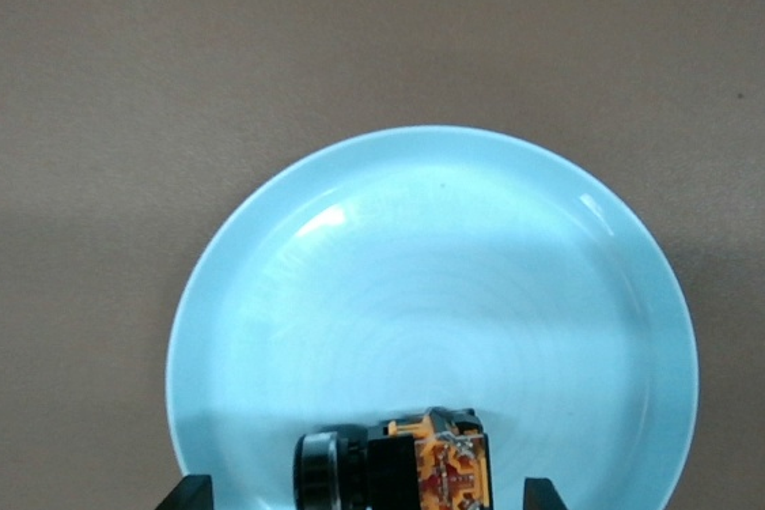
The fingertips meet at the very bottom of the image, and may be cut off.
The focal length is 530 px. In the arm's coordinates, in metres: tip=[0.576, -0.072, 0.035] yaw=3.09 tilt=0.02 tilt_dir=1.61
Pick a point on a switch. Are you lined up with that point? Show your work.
Switch: at (393, 482)
Spot straight below the gripper: (370, 485)
Error right in the picture ~ 0.008 m
Error up in the picture ~ 0.000 m
Picture right, in the arm's axes = (cos(yaw), sin(yaw)) = (cos(3.09), sin(3.09)) = (-0.999, 0.052)
Picture up, in the arm's axes = (-sin(yaw), cos(yaw)) = (-0.052, -0.999)
Move = error right * picture right + error up * picture up = 0.008 * (-0.999, 0.052) + 0.000 * (-0.052, -0.999) = (-0.008, 0.000) m
Goal = tip + move = (0.576, -0.072) + (-0.008, 0.000) = (0.568, -0.072) m
Distance to move = sqrt((-0.008)**2 + 0.000**2) = 0.008 m
Lined up (within 0.02 m)? 0.008 < 0.02, so yes
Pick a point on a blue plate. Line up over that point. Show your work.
Blue plate: at (439, 248)
Spot straight below the gripper: (370, 485)
Error right in the picture ~ 0.026 m
Error up in the picture ~ 0.079 m
Picture right, in the arm's axes = (cos(yaw), sin(yaw)) = (cos(3.09), sin(3.09)) = (-0.999, 0.052)
Picture up, in the arm's axes = (-sin(yaw), cos(yaw)) = (-0.052, -0.999)
Move = error right * picture right + error up * picture up = 0.026 * (-0.999, 0.052) + 0.079 * (-0.052, -0.999) = (-0.030, -0.078) m
Goal = tip + move = (0.576, -0.072) + (-0.030, -0.078) = (0.546, -0.150) m
Distance to move = sqrt((-0.030)**2 + (-0.078)**2) = 0.084 m
Already lined up (within 0.02 m)? 0.084 >= 0.02, so no
